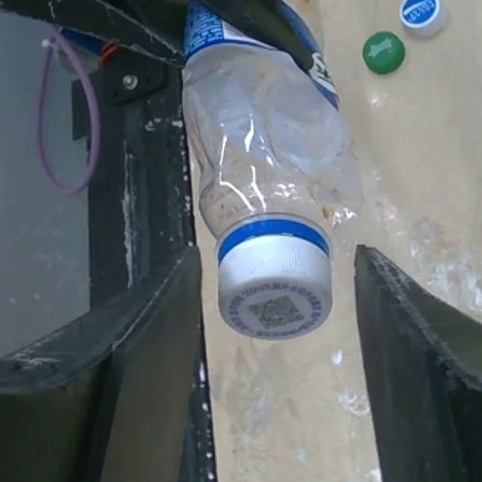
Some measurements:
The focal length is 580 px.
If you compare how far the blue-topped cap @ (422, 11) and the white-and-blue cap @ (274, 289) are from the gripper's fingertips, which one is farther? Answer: blue-topped cap
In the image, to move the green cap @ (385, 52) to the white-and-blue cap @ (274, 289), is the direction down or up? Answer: down
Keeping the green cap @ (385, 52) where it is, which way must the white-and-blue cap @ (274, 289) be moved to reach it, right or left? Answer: right
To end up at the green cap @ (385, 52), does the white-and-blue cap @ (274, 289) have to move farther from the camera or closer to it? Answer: farther
